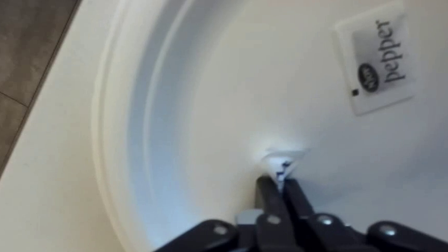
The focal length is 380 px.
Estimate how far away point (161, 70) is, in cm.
14.8
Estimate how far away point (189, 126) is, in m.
0.159
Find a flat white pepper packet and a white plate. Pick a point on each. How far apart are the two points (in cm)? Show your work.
Flat white pepper packet: at (383, 59), depth ≈ 15.0 cm
White plate: at (220, 97), depth ≈ 15.5 cm
Offset in the image plane ≈ 6.6 cm
Depth offset = 15.5 - 15.0 = 0.5 cm
Distance = √(offset in the image plane² + depth offset²) = √(6.6² + 0.5²) = 6.6 cm
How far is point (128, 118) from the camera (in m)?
0.150
